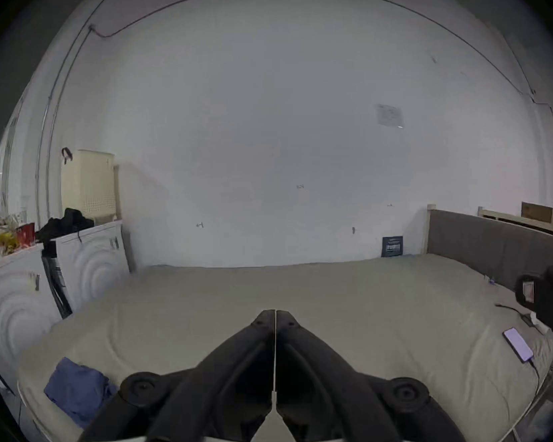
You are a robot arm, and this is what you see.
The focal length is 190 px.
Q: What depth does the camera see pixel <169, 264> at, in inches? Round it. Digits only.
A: 47
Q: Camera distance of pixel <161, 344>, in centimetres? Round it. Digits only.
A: 42
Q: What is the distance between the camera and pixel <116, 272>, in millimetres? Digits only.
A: 926
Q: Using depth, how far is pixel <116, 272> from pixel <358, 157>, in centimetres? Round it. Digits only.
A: 174
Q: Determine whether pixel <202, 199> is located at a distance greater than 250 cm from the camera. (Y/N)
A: N
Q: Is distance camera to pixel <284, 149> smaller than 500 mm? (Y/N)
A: N
